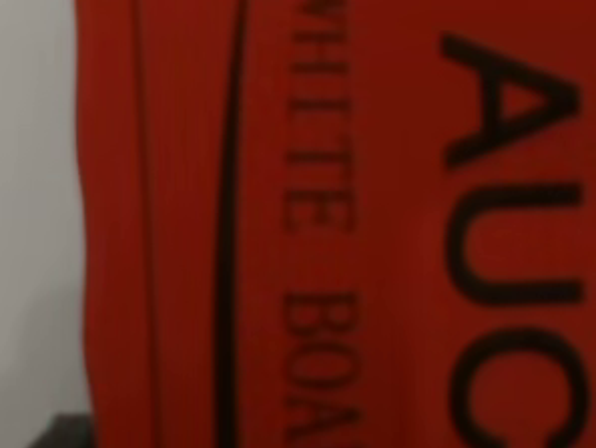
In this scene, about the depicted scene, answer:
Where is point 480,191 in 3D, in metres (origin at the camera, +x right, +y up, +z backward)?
(0.015, 0.003, -0.100)

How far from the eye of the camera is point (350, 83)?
9.9 centimetres

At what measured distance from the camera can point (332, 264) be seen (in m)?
0.10

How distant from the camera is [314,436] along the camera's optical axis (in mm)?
102

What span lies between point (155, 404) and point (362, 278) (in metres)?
0.02

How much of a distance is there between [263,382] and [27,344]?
4.5 cm

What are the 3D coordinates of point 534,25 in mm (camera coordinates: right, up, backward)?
(19, 16, -99)

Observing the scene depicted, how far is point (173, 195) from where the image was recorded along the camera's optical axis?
3.95 inches

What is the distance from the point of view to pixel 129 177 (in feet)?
0.33

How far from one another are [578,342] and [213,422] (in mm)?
31

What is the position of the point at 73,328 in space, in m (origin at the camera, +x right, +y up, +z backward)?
(-0.025, -0.011, -0.137)

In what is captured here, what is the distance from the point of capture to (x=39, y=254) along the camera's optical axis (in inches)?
5.35

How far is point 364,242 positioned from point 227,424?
0.02 metres

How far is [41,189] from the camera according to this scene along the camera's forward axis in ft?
0.44

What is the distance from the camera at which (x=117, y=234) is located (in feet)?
0.33

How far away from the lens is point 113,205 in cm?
10.1
